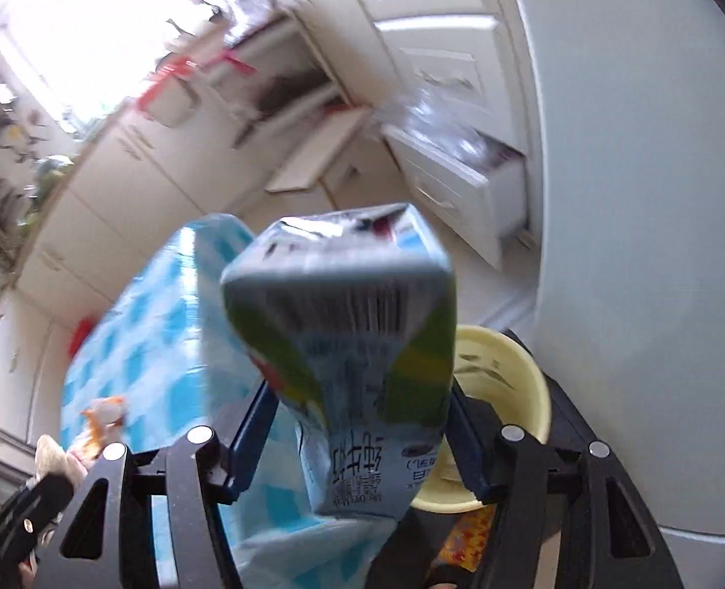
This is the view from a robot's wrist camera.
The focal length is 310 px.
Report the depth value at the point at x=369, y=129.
Looks like 58.3 centimetres.

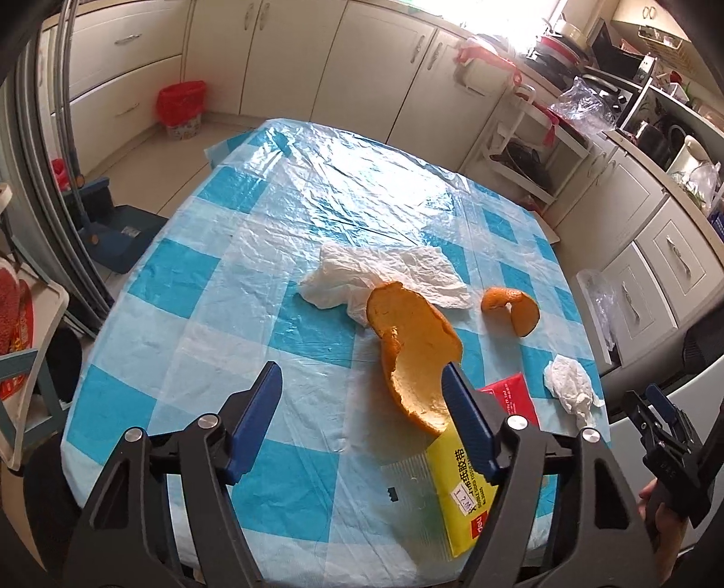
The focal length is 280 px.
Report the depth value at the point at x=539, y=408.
Looks like 20.2 centimetres.

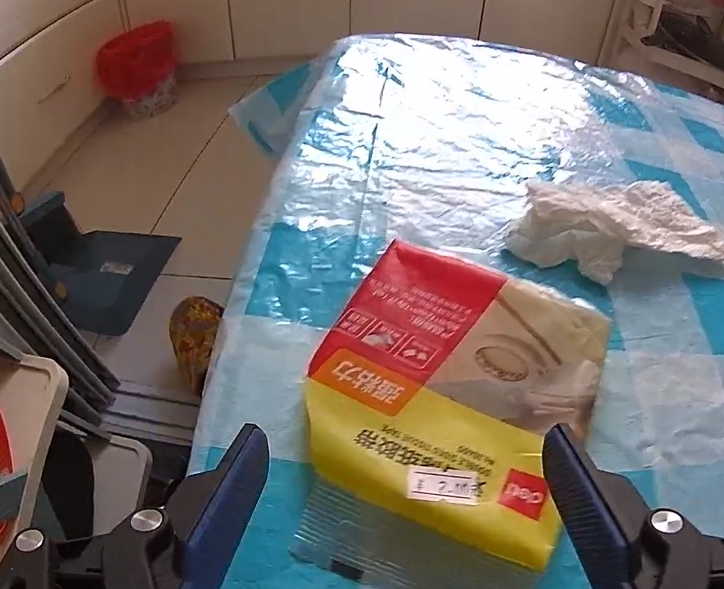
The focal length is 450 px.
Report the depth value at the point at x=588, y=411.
Looks like 14.4 centimetres.

